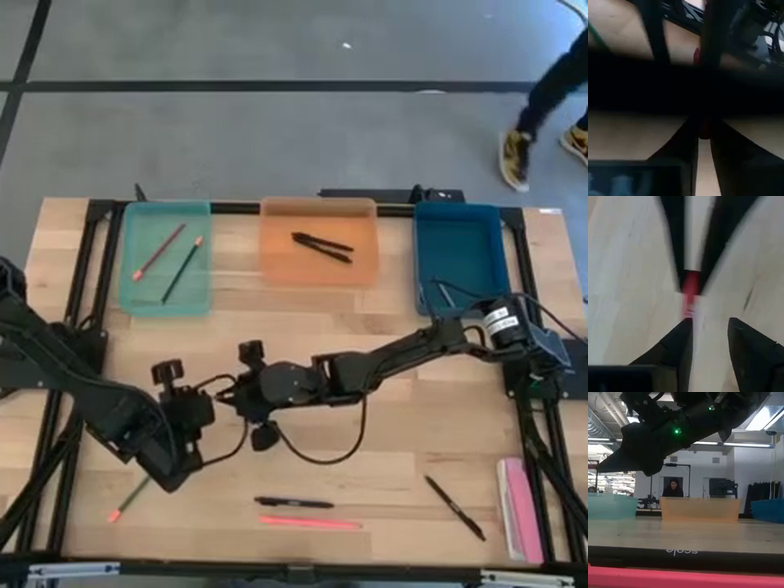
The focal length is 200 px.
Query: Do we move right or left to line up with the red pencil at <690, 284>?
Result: Left
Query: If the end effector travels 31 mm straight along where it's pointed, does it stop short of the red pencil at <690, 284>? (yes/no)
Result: No
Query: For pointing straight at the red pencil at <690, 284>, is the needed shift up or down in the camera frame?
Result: Up
